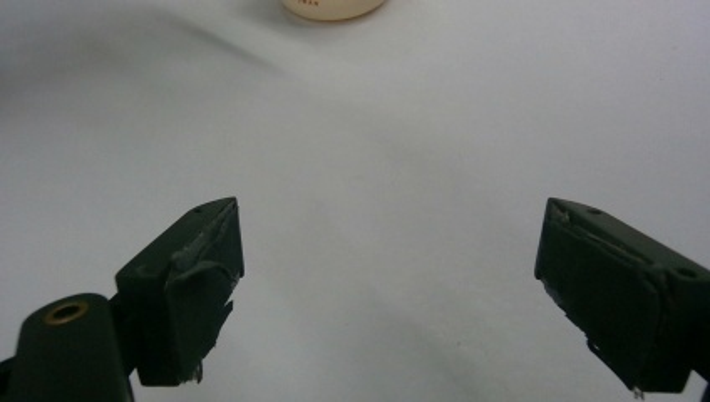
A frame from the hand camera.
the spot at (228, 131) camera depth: 23.4 cm
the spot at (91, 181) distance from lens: 21.9 cm
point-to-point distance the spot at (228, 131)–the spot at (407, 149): 11.5 cm
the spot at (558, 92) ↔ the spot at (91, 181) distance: 29.6 cm
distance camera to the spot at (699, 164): 19.2 cm
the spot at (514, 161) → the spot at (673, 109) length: 10.6 cm
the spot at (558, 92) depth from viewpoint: 23.0 cm
